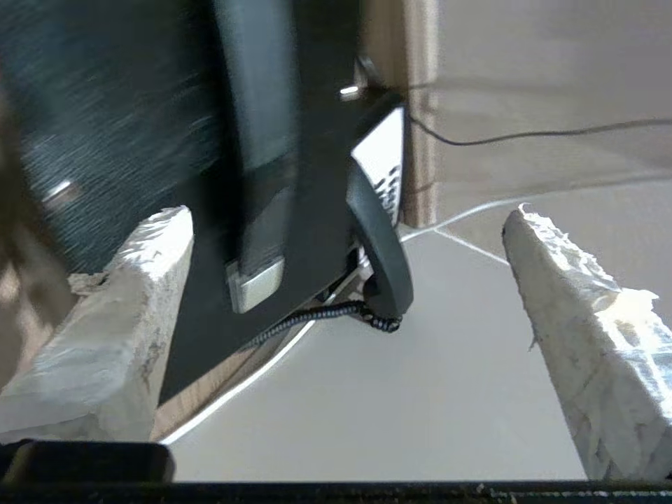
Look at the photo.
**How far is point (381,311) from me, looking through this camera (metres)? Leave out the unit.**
0.511

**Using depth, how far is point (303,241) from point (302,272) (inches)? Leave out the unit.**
1.0

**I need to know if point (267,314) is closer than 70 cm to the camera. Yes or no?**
Yes.

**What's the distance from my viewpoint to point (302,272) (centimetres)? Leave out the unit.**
28.6

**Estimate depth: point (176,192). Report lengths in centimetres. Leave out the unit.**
19.3

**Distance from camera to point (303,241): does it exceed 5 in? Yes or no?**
Yes.

